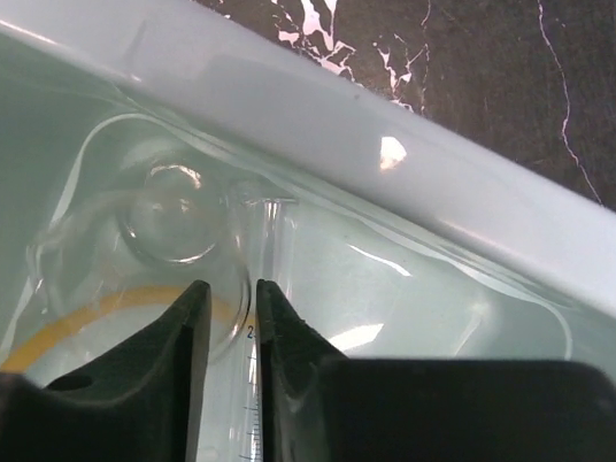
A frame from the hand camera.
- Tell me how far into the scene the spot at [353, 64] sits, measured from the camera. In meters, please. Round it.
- The distance from the camera to the spot at [353, 64] is 0.20 meters.
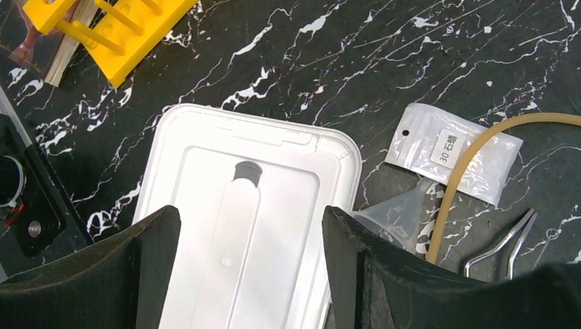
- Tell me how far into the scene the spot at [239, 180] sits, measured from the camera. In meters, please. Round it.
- The distance from the camera to the spot at [239, 180] is 0.36 meters.
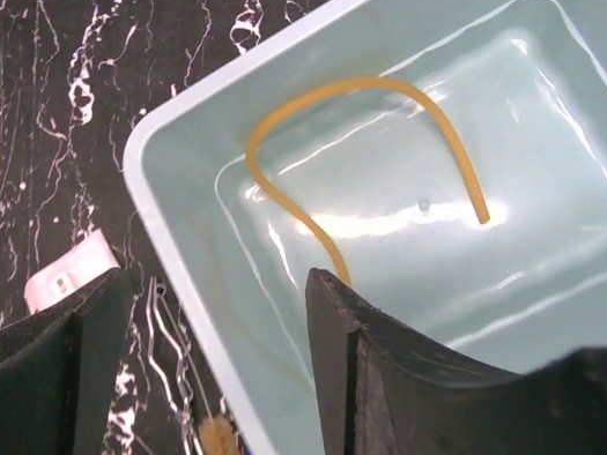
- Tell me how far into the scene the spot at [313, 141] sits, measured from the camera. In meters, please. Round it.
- The distance from the camera to the spot at [313, 141] is 0.39 meters.
